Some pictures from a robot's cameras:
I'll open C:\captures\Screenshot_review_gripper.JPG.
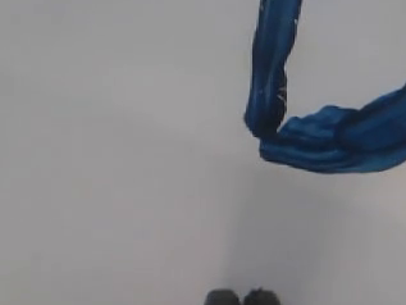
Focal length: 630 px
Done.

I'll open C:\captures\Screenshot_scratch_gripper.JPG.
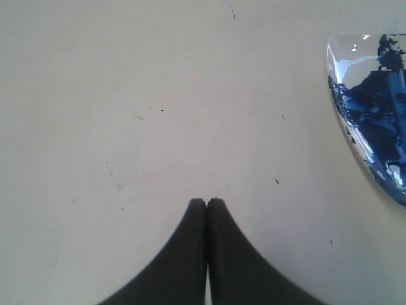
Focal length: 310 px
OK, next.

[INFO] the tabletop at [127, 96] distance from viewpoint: 33.3 centimetres
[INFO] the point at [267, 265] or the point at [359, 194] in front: the point at [267, 265]
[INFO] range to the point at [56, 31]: 41.9 centimetres
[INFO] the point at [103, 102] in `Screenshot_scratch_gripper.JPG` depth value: 32.7 centimetres
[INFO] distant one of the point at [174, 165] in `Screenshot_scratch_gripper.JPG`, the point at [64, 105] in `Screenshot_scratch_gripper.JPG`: the point at [64, 105] in `Screenshot_scratch_gripper.JPG`
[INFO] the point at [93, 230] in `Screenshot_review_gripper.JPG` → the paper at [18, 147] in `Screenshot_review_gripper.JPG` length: 2.5 centimetres
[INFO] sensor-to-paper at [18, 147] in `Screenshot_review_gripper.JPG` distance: 14.4 centimetres
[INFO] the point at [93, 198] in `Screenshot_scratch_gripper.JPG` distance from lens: 25.2 centimetres
